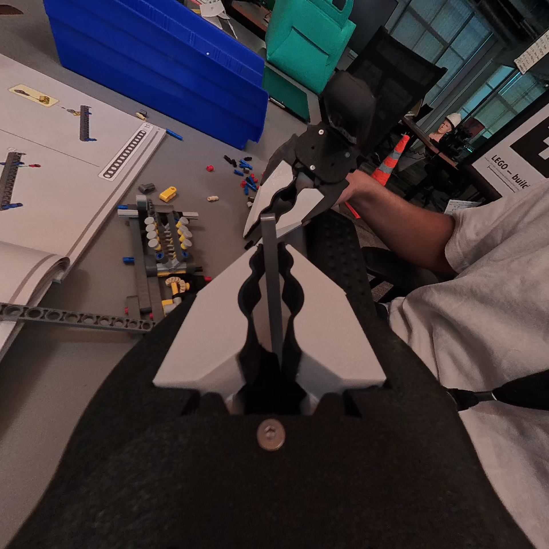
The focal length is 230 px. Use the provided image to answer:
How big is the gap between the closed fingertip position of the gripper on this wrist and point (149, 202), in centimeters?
14.4

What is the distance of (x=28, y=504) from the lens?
0.111 m

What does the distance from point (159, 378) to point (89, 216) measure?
21.1 cm

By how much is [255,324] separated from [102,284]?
0.133m

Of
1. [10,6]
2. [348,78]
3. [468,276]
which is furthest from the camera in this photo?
[10,6]

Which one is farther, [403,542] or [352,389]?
[352,389]

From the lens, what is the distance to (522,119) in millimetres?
518

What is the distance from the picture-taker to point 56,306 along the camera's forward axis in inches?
6.35

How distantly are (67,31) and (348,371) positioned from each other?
0.488m

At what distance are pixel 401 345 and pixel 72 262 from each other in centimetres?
22.6

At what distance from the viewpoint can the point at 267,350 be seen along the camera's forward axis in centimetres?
21.8

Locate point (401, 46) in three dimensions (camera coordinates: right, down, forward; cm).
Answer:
(54.4, -97.7, 98.5)

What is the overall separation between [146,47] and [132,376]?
42.1 centimetres

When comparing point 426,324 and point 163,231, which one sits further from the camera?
point 426,324

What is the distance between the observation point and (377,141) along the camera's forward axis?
101.0 centimetres

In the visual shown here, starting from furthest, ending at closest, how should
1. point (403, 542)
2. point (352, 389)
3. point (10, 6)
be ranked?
point (10, 6) > point (352, 389) > point (403, 542)

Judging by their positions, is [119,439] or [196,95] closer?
[119,439]

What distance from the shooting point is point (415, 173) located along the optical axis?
4.305 metres

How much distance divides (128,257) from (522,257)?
1.357 ft

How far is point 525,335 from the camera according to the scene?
0.234 meters

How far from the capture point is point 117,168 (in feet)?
0.840

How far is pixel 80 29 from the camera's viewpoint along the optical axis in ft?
0.938

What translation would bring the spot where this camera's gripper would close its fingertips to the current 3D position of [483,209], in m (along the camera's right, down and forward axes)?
(0.309, -0.082, 0.188)

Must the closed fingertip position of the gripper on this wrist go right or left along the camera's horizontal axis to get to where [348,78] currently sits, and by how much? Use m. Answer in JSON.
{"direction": "right", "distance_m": 0.059}

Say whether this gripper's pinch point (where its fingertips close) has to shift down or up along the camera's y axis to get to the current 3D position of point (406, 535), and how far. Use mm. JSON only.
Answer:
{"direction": "down", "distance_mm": 57}

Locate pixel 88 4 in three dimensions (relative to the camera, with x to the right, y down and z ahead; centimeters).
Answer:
(-21.6, -31.5, 26.8)

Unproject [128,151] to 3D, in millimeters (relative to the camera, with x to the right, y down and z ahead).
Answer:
(-177, -149, 279)
